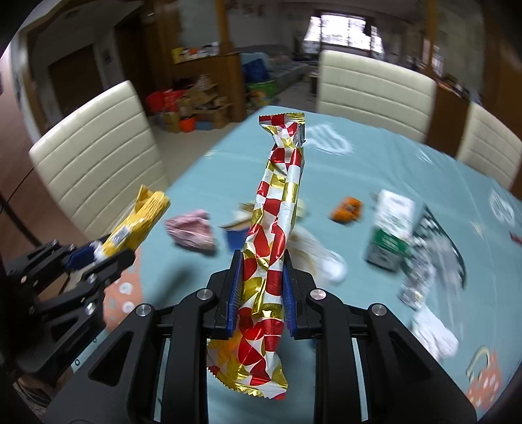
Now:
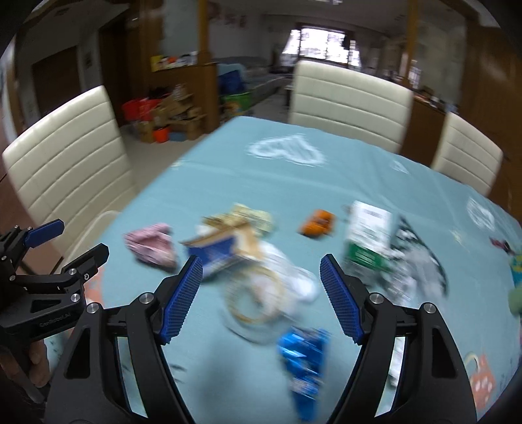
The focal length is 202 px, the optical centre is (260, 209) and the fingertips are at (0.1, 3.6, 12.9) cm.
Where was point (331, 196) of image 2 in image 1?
[359, 184]
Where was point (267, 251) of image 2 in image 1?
[301, 234]
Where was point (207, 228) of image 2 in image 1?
[244, 214]
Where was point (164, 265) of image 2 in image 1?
[203, 248]
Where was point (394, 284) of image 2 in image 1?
[416, 270]
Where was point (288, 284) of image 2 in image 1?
[320, 265]
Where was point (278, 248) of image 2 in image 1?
[310, 232]
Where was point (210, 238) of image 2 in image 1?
[247, 222]
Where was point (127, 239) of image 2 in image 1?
[167, 225]
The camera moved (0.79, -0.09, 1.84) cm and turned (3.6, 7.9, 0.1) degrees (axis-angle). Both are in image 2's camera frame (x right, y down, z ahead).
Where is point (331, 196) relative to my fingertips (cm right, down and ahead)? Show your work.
In image 1: (359, 184)
Lens distortion: small
Without the rotation = (359, 184) rotated by (-3.6, -7.9, -0.1) degrees = (326, 198)
Shift in x = 326 − 331 = -5 px, too small to triangulate
Depth by eye ≈ 32.1 cm
Right of the camera ≈ 11.8 cm
Down from the camera ≈ -2.2 cm
From the fingertips = (right, down, depth) − fingertips = (11.8, -2.2, 32.1) − (0.1, 3.6, 12.9) = (11.7, -5.8, 19.2) cm
Between the fingers? no
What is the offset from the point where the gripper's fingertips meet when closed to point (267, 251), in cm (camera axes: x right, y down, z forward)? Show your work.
In image 1: (301, 234)
Lens distortion: small
Without the rotation = (301, 234) rotated by (-3.6, -7.9, -0.1) degrees = (273, 246)
Shift in x = 273 − 267 = 6 px, too small to triangulate
Depth by eye ≈ 22.8 cm
Right of the camera = (x − centre x) × depth / focal length = (267 − 260) × 22.8 / 202 = 0.8 cm
Down from the camera = (y − centre y) × depth / focal length = (251 − 209) × 22.8 / 202 = 4.7 cm
From the fingertips = (right, down, depth) − fingertips = (0.8, 4.7, 22.8) − (0.1, 3.6, 12.9) = (0.7, 1.1, 9.9) cm
Between the fingers? no
